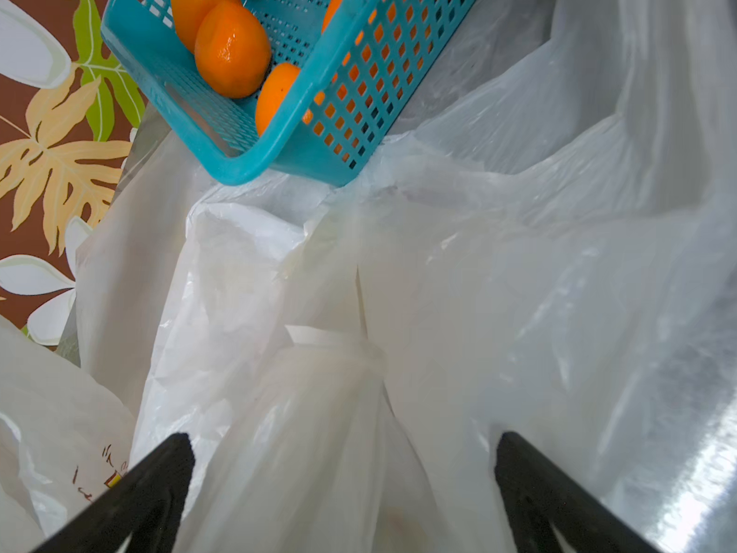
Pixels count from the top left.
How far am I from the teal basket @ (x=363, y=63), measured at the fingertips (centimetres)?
16.3 cm
